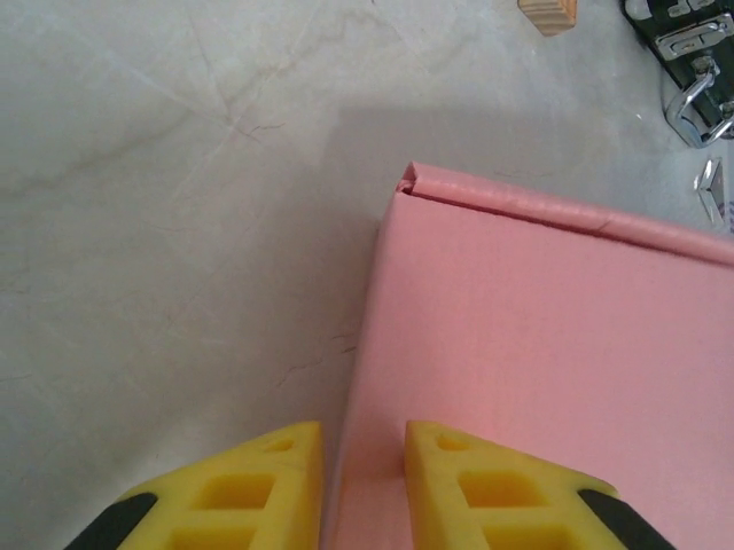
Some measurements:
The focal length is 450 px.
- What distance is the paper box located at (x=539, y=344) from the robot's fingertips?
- Roughly 4.8cm.
